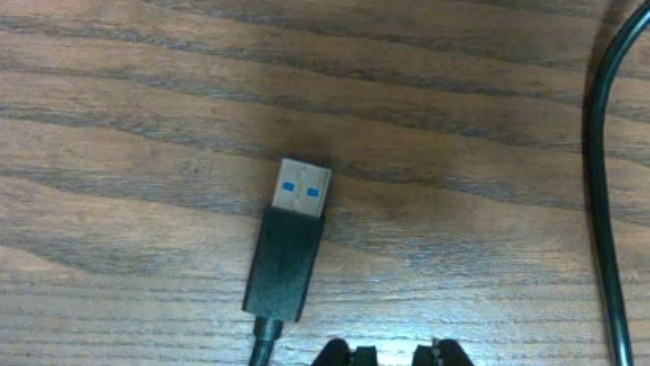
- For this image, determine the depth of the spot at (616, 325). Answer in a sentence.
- The distance from the camera to the spot at (616, 325) comes out to 125 millimetres.
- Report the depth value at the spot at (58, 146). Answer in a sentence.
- The distance from the camera to the spot at (58, 146) is 137 millimetres.
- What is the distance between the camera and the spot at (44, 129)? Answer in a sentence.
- Relative to the camera, the spot at (44, 129) sits at a depth of 137 millimetres.
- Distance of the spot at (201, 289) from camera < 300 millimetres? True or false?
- True.
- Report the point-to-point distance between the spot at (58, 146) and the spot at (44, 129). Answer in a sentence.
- Between the spot at (58, 146) and the spot at (44, 129), the distance is 5 millimetres.
